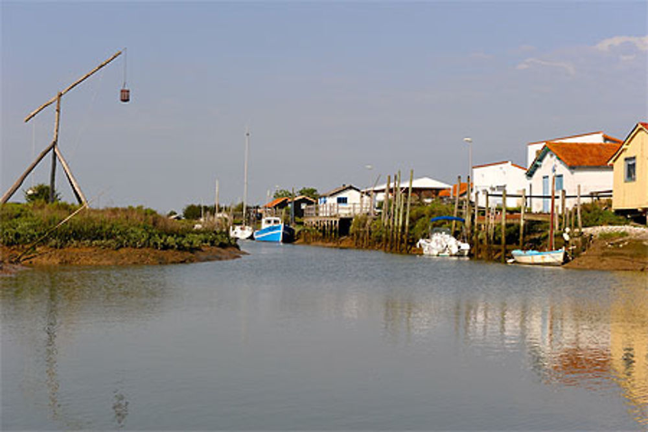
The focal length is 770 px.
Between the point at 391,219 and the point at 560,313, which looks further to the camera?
the point at 391,219

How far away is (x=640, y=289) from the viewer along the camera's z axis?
90.4 feet

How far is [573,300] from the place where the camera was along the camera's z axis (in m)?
24.2

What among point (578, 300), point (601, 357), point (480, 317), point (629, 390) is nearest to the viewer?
point (629, 390)

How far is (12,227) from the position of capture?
33000 mm

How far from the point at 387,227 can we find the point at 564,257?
26520mm

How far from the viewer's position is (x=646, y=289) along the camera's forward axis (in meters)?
27.3

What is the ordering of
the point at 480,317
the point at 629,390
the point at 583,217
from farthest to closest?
the point at 583,217 → the point at 480,317 → the point at 629,390

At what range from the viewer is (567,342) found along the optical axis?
15797 mm

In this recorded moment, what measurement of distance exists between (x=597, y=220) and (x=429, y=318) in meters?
29.1

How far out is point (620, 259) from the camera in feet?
123

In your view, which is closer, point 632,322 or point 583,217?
point 632,322

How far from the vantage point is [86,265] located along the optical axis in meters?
33.2

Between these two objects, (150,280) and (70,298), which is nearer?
(70,298)

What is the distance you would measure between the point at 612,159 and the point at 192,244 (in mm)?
24293

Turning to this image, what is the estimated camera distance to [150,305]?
2070 centimetres

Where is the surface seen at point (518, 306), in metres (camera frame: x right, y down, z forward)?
(5.71, 2.67, 22.55)

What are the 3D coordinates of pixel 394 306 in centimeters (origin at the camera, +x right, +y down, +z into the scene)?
(202, 260, 2200)

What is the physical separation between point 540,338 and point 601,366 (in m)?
3.18

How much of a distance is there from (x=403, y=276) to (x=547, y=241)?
1510 centimetres

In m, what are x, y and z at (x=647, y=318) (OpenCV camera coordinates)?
(8.38, 2.65, 19.84)

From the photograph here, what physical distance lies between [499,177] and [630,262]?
35.2 meters

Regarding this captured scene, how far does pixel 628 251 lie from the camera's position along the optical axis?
37625 millimetres
